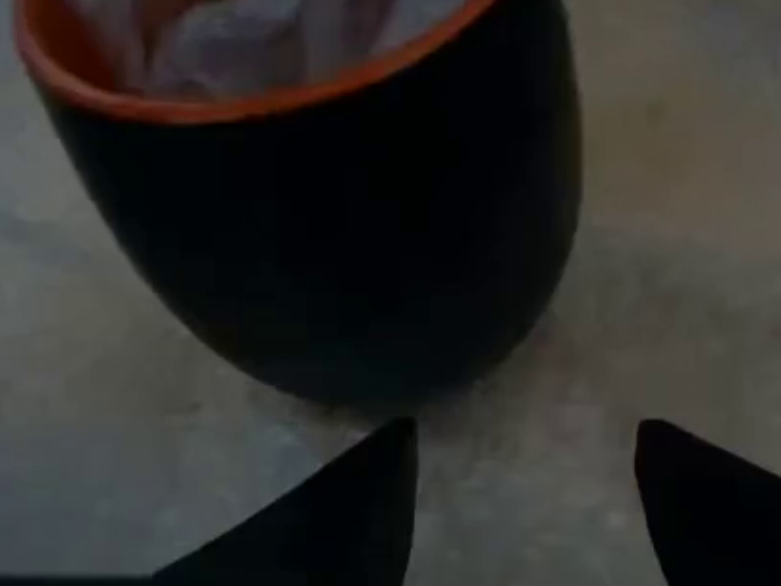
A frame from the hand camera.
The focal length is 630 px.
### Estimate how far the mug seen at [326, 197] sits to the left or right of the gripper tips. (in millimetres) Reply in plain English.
Should be 33 mm left.

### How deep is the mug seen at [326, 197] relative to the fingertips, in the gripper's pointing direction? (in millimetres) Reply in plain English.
Estimated 7 mm.

